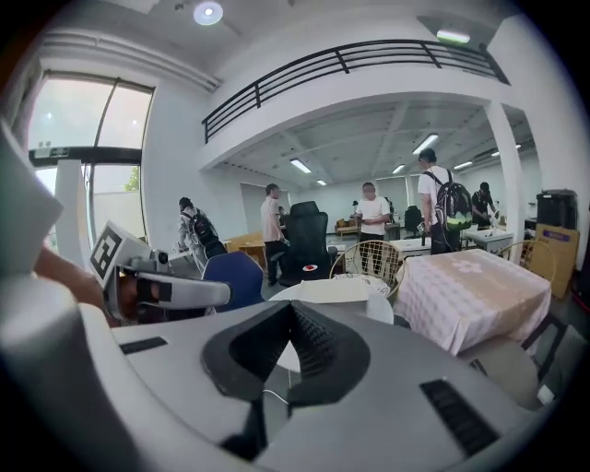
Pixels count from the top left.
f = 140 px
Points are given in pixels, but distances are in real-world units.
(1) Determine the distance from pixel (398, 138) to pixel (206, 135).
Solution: 4.64 m
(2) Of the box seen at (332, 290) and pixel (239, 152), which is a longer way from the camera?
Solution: Pixel (239, 152)
